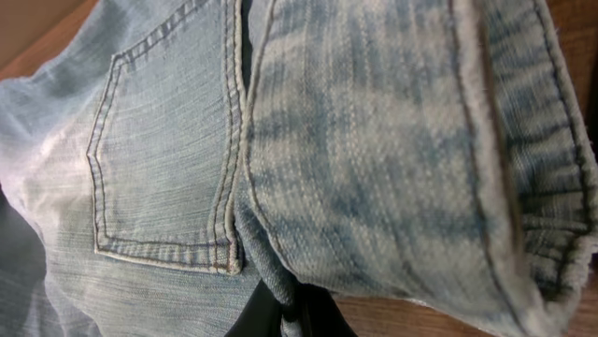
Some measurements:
1. If I'm looking through this camera, how far away is the pocket seen at x=164, y=160? Give it in centimetres. No need to be exact. Answer in a sentence.
The depth is 15 cm.
2. To grab the pocket seen at x=164, y=160, do I steer left or right? Tell me briefly.
Left for the pocket seen at x=164, y=160.
